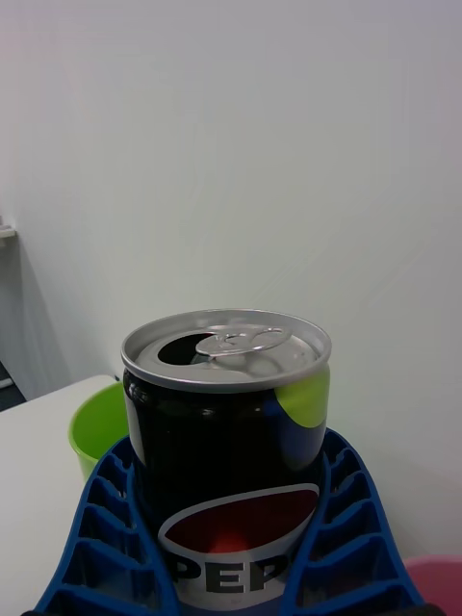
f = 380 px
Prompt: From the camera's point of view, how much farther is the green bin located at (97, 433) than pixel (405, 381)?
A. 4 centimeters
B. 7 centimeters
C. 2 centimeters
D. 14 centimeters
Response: B.

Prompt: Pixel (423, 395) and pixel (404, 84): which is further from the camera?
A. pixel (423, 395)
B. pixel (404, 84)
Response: A.

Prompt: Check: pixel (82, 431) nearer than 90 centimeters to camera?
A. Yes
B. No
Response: A.

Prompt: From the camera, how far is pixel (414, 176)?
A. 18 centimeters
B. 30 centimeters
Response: B.

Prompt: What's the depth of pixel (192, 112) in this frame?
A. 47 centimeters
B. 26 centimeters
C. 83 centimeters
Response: A.

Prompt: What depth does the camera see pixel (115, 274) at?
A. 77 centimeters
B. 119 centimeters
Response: A.

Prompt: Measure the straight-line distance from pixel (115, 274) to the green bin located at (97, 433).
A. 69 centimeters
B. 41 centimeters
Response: B.

